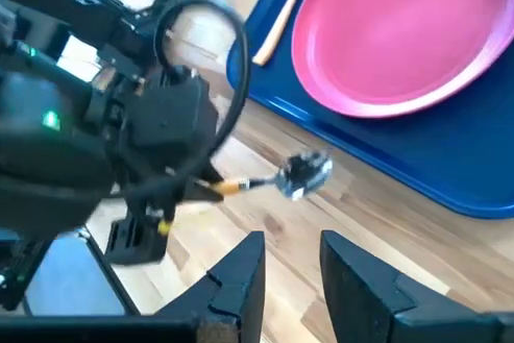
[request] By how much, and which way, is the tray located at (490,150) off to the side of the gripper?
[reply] right: 20.9 cm
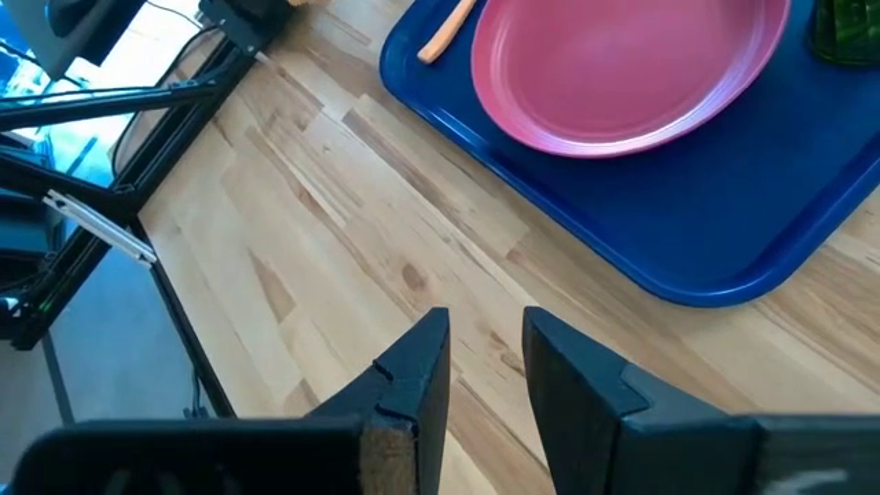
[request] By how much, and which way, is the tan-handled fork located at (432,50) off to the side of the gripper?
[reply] left: 3.0 cm
